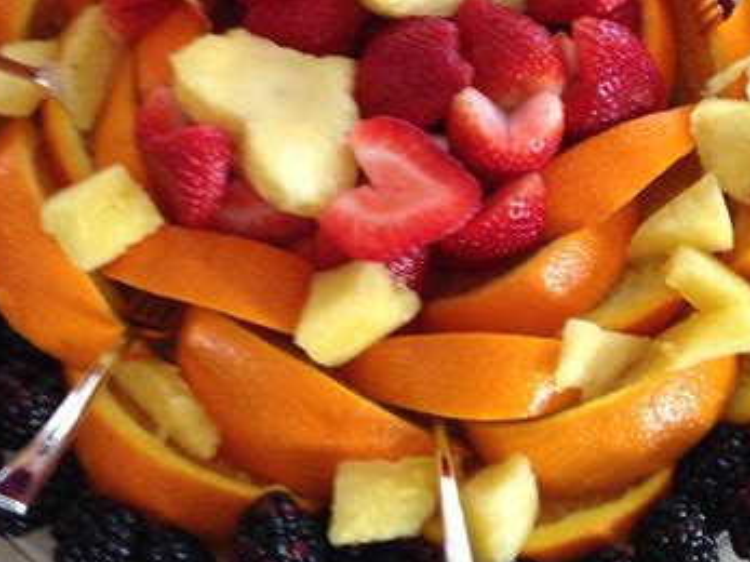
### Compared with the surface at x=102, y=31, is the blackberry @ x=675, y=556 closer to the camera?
yep

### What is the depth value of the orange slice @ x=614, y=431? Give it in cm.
55.4 centimetres

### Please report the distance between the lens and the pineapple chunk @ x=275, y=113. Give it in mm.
594 millimetres

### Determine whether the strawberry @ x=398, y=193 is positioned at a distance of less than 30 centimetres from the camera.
nope

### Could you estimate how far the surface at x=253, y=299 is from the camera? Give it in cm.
56.6 centimetres

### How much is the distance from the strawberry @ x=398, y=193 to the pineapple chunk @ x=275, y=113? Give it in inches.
1.8 inches

